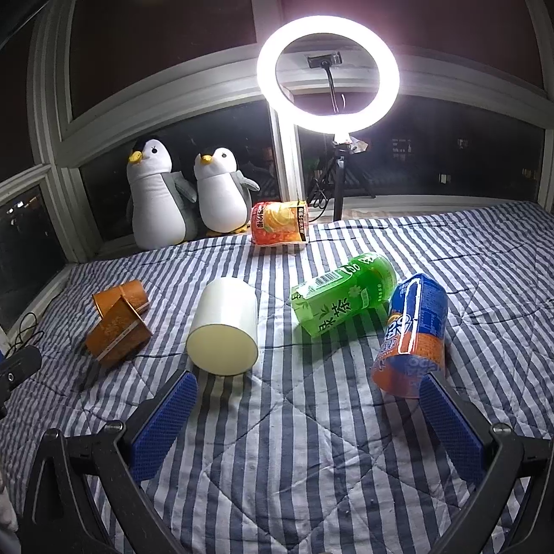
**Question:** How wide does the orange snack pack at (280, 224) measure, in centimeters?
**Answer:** That'd be about 10.3 centimeters.

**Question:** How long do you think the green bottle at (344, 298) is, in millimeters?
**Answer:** Around 128 millimeters long.

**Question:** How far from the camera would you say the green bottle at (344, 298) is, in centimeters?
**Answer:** Roughly 28.4 centimeters.

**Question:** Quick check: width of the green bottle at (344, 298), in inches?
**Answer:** Around 2.2 inches across.

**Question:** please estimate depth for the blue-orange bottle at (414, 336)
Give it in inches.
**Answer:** It's roughly 8.2 inches from the lens.

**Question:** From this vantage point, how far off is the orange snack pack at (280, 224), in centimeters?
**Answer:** Roughly 44.4 centimeters.

